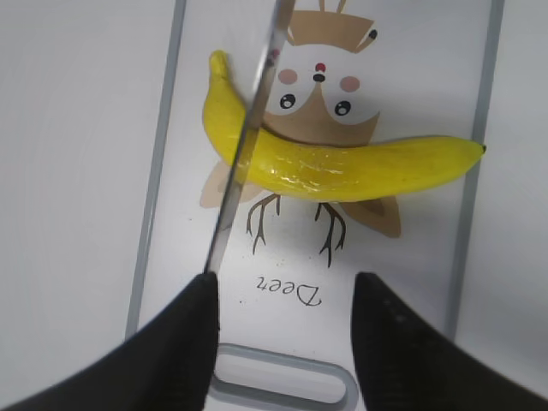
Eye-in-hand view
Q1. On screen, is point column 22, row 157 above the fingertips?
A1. yes

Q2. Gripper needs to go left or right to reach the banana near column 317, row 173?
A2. right

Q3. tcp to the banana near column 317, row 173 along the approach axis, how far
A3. 14.2 centimeters

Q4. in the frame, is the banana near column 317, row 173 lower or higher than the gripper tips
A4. higher

